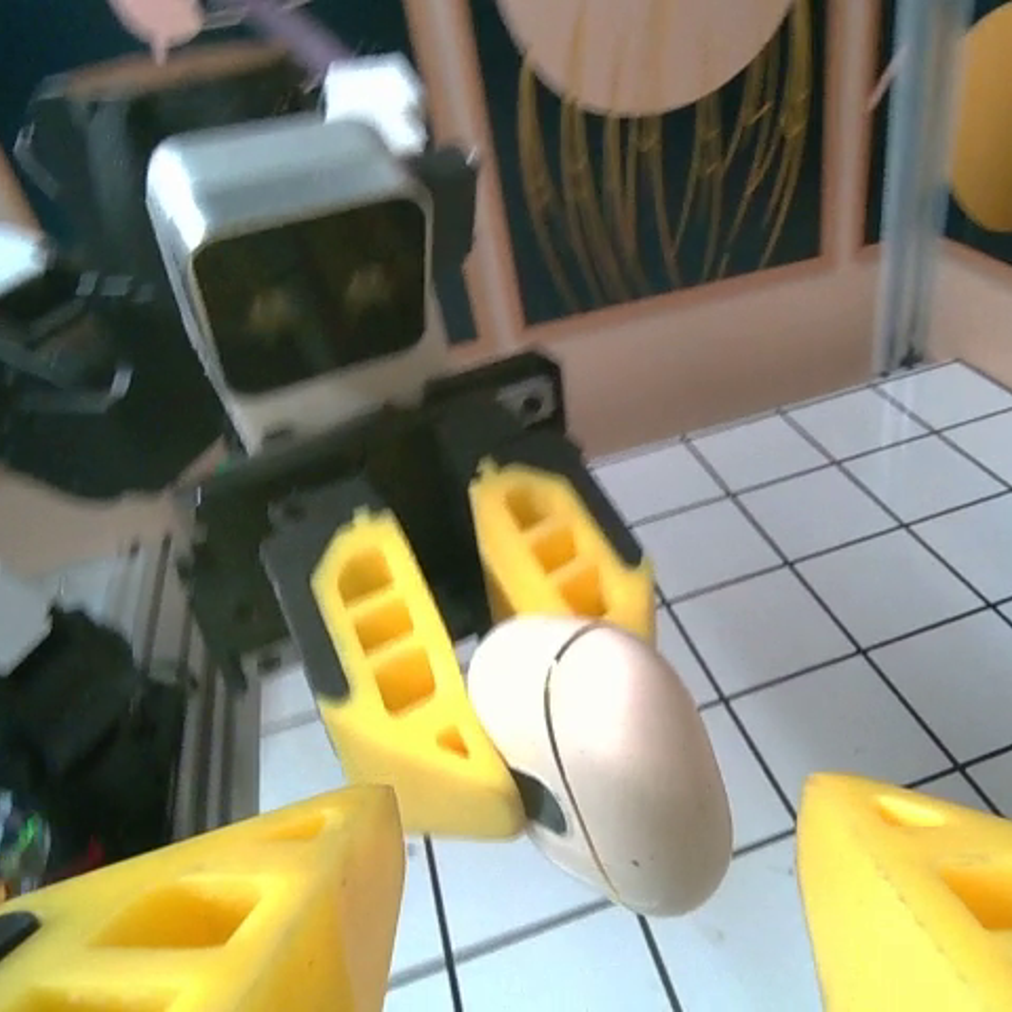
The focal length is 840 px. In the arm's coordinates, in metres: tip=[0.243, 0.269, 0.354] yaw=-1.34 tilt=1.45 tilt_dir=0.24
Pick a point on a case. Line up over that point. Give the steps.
Case: at (610, 749)
Spot straight below the gripper: below the image
Offset right in the image ≈ 0.001 m
Offset up in the image ≈ 0.022 m
Image right, in the arm's axes = (cos(yaw), sin(yaw)) = (cos(-1.34), sin(-1.34)) = (0.229, -0.973)
Image up, in the arm's axes = (-sin(yaw), cos(yaw)) = (0.973, 0.229)
Move = offset right × image right + offset up × image up = 0.001 × (0.229, -0.973) + 0.022 × (0.973, 0.229) = (0.022, 0.004) m
Target = tip + move = (0.243, 0.269) + (0.022, 0.004) = (0.265, 0.273) m
Length of the move = √(0.022² + 0.004²) = 0.022 m
Lined up before moving (within 0.02 m)? 0.022 ≥ 0.02, so no
